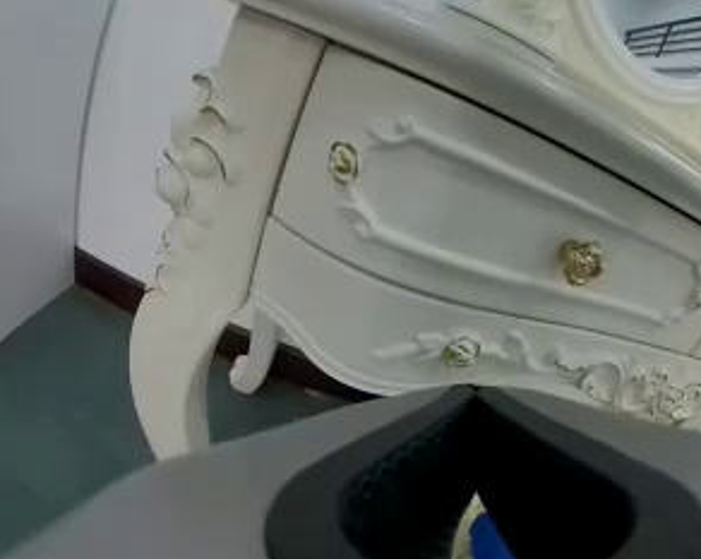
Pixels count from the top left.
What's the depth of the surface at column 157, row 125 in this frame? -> ~27.2 in
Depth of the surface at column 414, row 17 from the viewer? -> ~6.0 in
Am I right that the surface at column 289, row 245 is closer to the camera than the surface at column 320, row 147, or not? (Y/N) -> N
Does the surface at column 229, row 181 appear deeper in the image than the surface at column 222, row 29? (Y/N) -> N
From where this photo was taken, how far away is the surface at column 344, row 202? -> ~8.4 in
